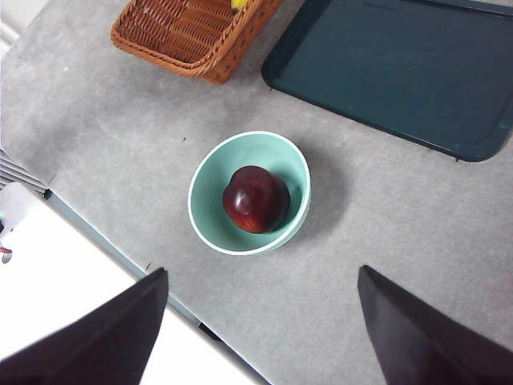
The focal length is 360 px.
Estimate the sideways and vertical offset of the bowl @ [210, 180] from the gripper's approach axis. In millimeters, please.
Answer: Left 55 millimeters; down 53 millimeters.
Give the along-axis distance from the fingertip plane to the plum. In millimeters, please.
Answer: 192 millimeters.
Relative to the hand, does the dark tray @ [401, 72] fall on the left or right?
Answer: Right.
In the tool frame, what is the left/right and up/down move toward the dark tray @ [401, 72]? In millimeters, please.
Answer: Right 141 millimeters; up 51 millimeters.
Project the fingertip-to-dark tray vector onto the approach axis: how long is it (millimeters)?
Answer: 285 millimeters.
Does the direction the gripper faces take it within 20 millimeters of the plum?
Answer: No.
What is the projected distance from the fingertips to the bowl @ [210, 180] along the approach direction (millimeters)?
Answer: 249 millimeters.
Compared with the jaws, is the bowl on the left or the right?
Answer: Left.
